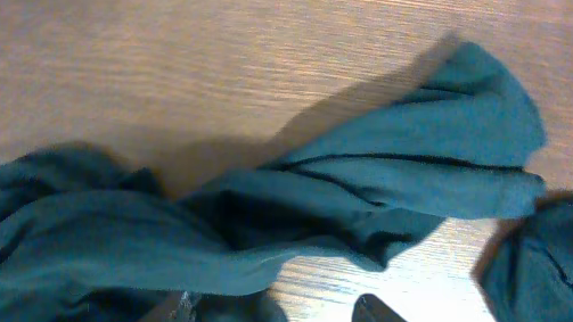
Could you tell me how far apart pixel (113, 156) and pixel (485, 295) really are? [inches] 14.0 inches
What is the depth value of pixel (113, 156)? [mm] 326 millimeters
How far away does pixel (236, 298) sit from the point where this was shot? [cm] 27.8 centimeters
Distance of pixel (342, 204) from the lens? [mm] 303 millimeters
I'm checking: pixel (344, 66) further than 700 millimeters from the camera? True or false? false
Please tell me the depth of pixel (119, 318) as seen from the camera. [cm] 26.9 centimeters
